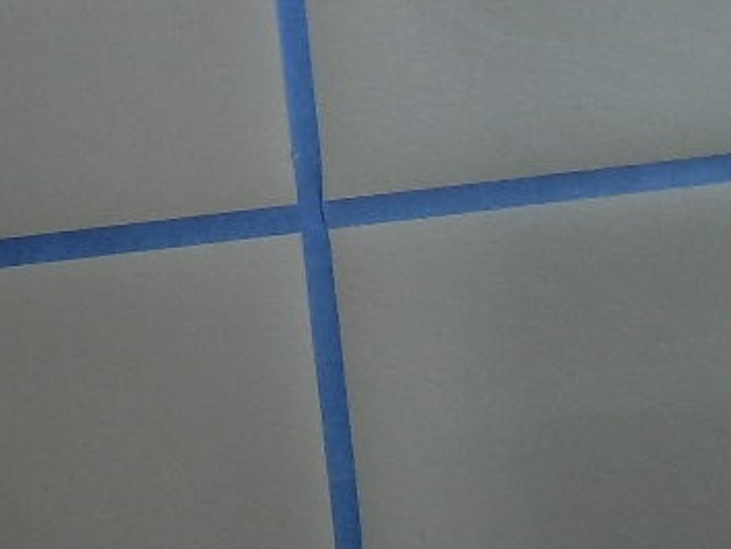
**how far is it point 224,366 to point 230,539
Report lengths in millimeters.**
approx. 62 millimeters

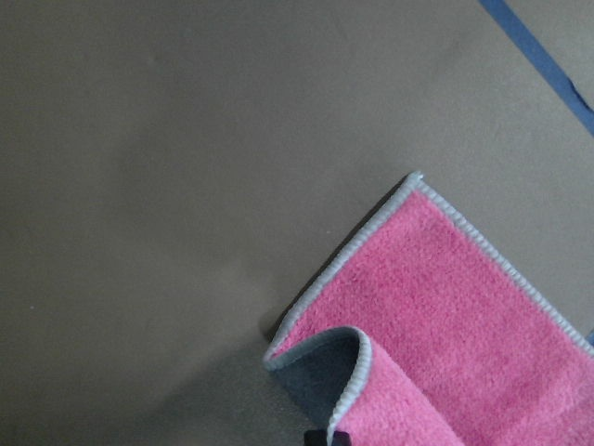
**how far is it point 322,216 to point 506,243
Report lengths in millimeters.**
approx. 97 millimeters

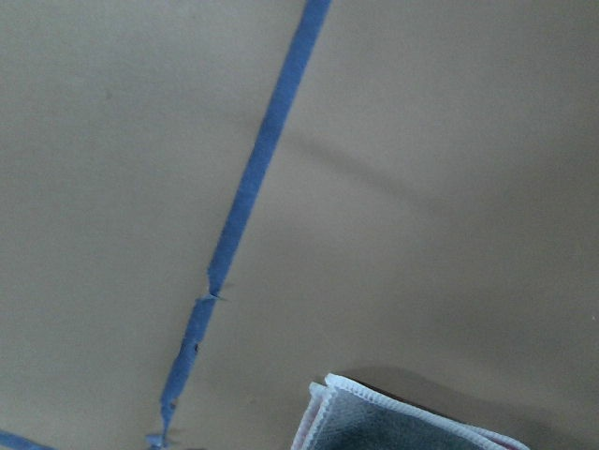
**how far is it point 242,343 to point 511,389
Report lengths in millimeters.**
approx. 157 millimeters

